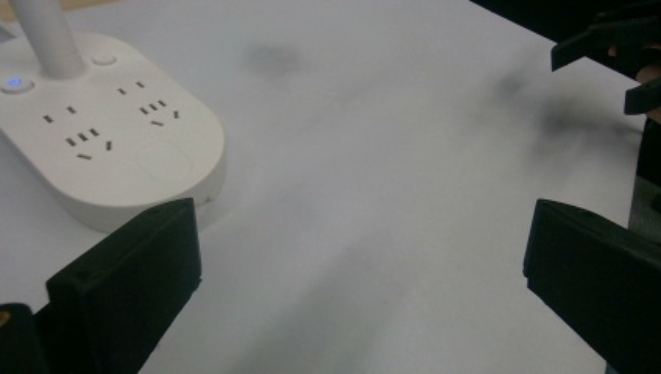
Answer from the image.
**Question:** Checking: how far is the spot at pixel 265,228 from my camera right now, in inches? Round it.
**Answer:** 9

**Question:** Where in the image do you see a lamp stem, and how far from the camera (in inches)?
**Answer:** 45,36, 8 inches

